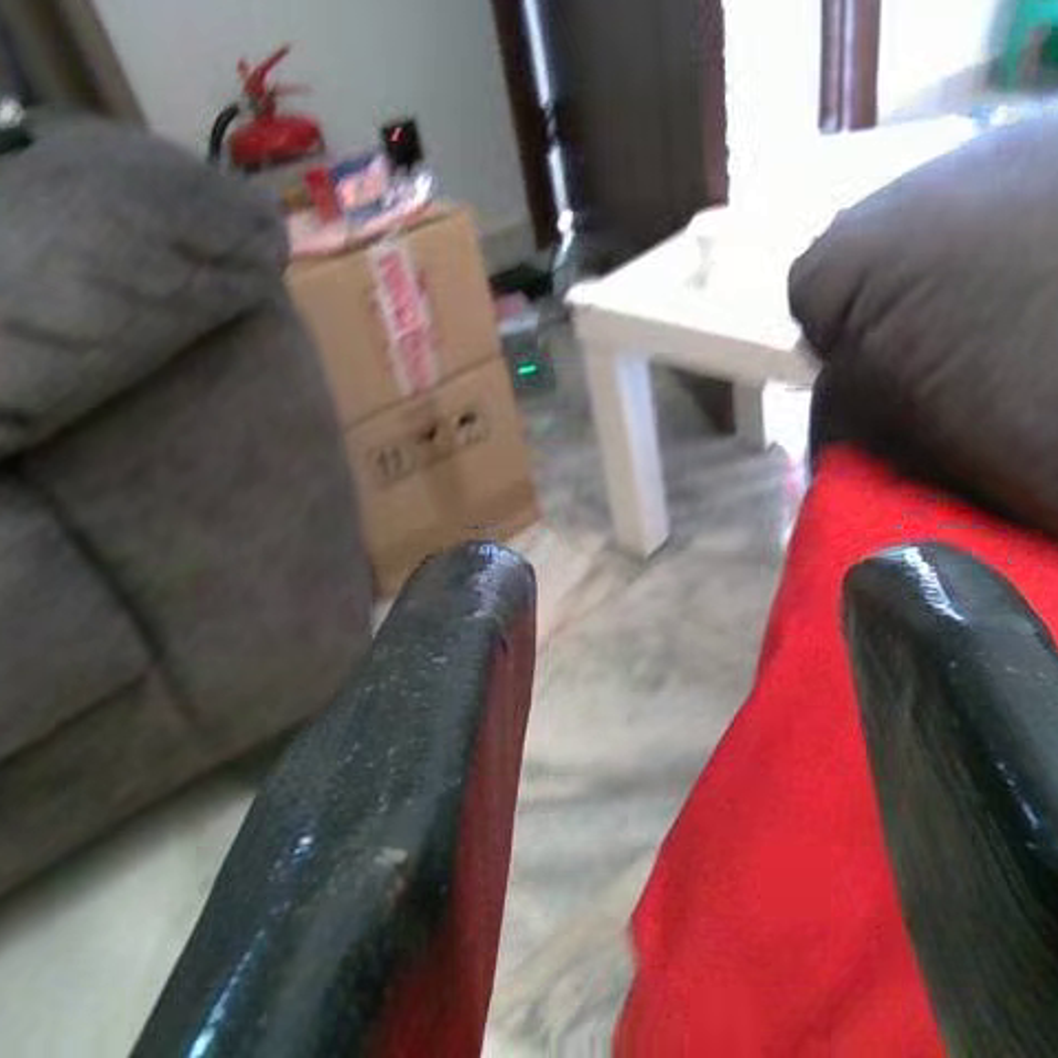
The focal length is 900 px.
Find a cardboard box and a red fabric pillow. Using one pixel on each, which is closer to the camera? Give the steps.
Cardboard box: pixel (395, 309), depth ≈ 93.5 cm
Red fabric pillow: pixel (774, 948), depth ≈ 38.1 cm
Compare the depths: 38.1 < 93.5
Closer: red fabric pillow
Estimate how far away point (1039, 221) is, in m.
0.373
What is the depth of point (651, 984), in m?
0.436
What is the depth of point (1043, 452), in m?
0.359
